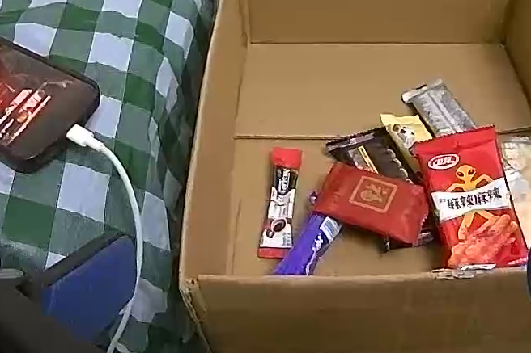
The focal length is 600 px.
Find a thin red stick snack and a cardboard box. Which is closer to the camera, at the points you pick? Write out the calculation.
Thin red stick snack: at (462, 167), depth ≈ 42.9 cm
Cardboard box: at (318, 47), depth ≈ 59.4 cm
Comparison: 42.9 < 59.4
Closer to the camera: thin red stick snack
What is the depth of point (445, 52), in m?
0.593
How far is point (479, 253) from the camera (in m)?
0.382
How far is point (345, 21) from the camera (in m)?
0.584
